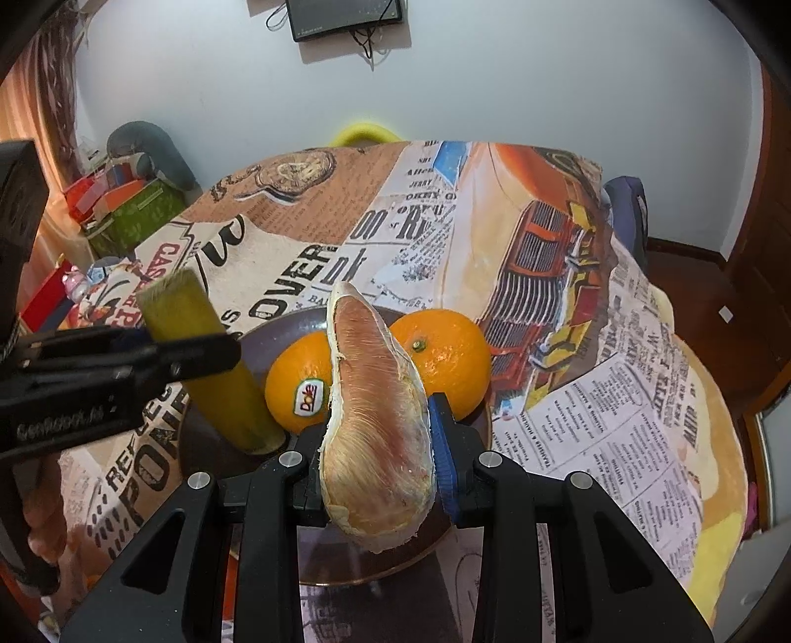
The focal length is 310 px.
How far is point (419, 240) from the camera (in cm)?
30.2
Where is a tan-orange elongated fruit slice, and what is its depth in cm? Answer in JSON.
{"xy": [377, 458], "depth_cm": 7.5}
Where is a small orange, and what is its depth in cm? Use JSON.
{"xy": [449, 349], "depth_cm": 14.9}
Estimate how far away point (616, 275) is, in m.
0.240
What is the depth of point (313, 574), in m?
0.107
